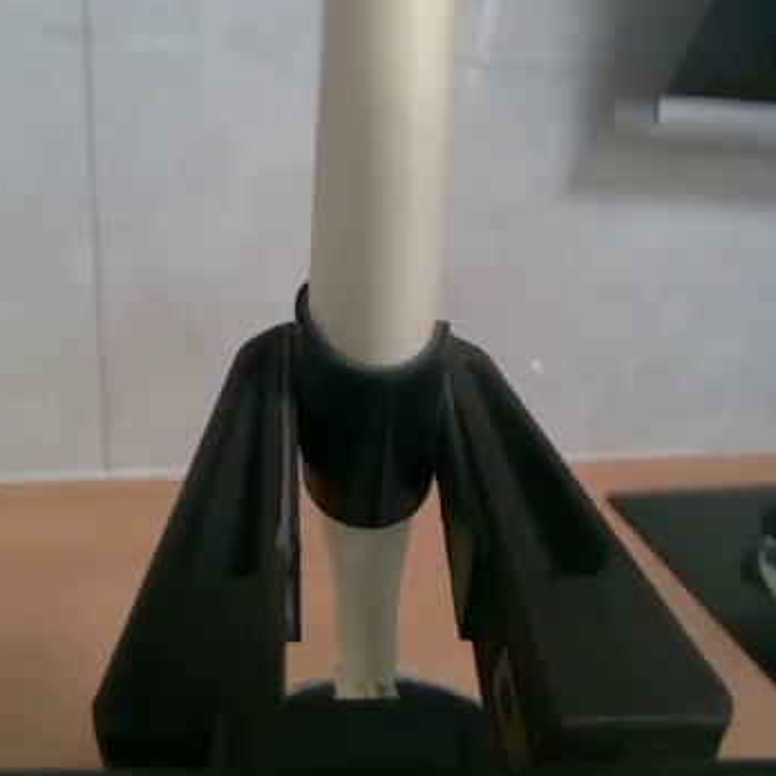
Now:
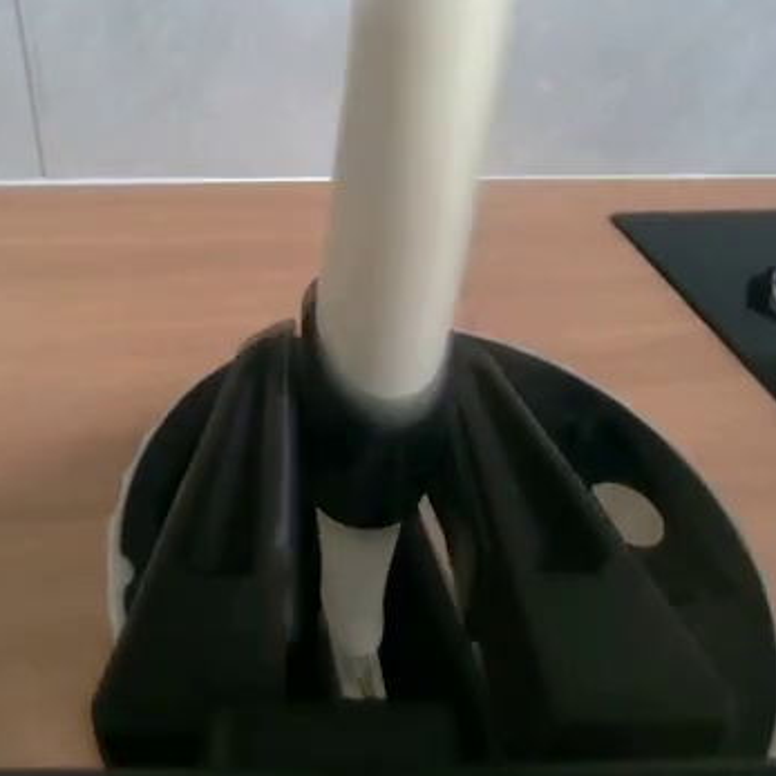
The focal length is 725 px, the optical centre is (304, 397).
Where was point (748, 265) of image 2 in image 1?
[735, 542]
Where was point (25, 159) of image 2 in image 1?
[91, 452]
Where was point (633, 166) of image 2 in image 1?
[624, 443]
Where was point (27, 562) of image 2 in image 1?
out of view
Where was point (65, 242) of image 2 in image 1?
[123, 533]
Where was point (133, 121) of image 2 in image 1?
[184, 419]
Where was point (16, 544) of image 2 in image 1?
out of view
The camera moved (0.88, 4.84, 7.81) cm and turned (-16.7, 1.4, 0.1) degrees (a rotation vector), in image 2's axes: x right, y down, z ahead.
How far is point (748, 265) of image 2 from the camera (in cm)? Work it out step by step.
In image 1: (735, 542)
Lens distortion: too large to triangulate
Depth ≈ 60.2 cm
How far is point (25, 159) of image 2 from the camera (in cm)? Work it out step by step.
In image 1: (91, 452)
Lens distortion: small
Corrected for the turn = (91, 452) rotated by (16.7, -1.4, -0.1) degrees = (67, 238)
Parallax in y = 238 - 159 = 79 px
Pixels from centre = 238 - 397 = -159 px
Depth = (focal length × move down - pixels from centre × move ahead) / parallax = (725 × 4.84 - (-159) × 7.81) / 79 = (3509 - (-1241.79)) / 79 = 4750.79 / 79 = 60.1 cm
